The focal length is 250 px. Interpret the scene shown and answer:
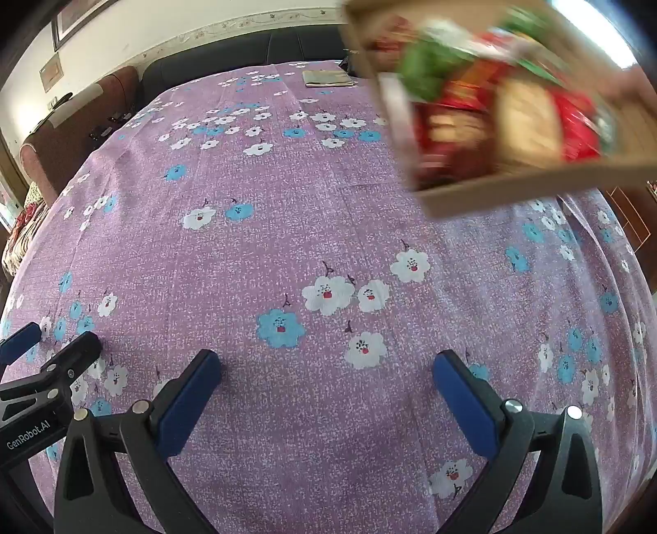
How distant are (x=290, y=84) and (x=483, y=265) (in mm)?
413

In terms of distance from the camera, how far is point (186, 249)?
0.15 m

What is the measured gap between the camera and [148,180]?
0.20 metres

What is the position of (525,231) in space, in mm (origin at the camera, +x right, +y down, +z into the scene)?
(166, -39, 161)

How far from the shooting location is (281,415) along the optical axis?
10.0 centimetres

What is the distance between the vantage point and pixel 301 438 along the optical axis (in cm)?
9.4

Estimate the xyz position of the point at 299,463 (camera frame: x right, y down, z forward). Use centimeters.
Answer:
(-1.2, 8.0, 8.7)

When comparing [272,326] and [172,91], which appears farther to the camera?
[172,91]

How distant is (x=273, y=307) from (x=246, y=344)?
2.4cm

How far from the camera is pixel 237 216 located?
0.16 metres

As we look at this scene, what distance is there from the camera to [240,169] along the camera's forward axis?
0.637ft

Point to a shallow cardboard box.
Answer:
(509, 193)

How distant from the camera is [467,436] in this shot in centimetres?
6.7

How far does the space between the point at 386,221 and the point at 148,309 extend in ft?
0.53

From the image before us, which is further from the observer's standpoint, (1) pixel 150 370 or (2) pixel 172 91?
(2) pixel 172 91

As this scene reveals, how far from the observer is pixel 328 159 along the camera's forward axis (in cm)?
19.8

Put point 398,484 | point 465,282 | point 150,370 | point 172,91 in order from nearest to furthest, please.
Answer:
point 398,484 → point 150,370 → point 465,282 → point 172,91

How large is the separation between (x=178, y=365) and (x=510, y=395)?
0.18 meters
